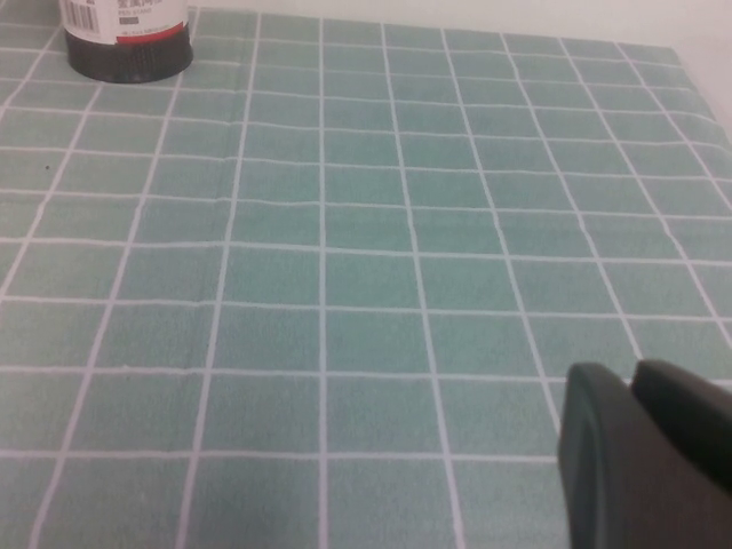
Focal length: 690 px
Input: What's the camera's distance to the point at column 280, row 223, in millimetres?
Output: about 365 mm
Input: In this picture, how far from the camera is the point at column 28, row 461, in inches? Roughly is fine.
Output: about 10 in
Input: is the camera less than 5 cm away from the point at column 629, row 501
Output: no
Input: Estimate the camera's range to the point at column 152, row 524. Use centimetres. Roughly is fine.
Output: about 24 cm
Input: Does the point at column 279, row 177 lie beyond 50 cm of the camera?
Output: no
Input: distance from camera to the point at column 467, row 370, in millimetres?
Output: about 302 mm
